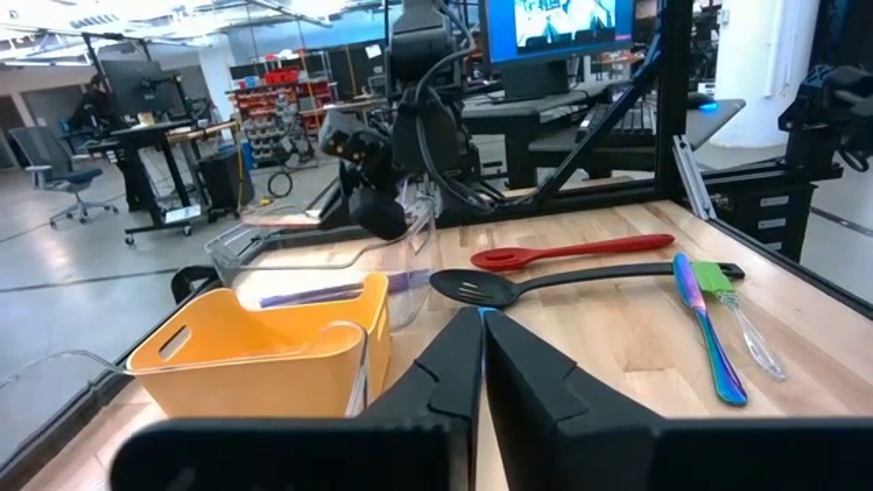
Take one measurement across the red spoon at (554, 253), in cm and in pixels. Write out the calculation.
Real size ≈ 25.1 cm
Edges: (472, 262), (672, 242)
Size in the image = √((672 - 472)² + (262 - 242)²) = 201 px
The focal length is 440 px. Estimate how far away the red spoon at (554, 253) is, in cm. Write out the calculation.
Depth = focal length × real size / size in the image = 440 × 25.1 / 201 = 54.9 cm
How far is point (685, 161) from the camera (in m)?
0.667
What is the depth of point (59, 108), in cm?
386.3
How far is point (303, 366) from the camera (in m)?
0.325
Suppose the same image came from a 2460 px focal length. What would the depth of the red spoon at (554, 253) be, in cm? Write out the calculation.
Depth = focal length × real size / size in the image = 2460 × 25.1 / 201 = 307.2 cm
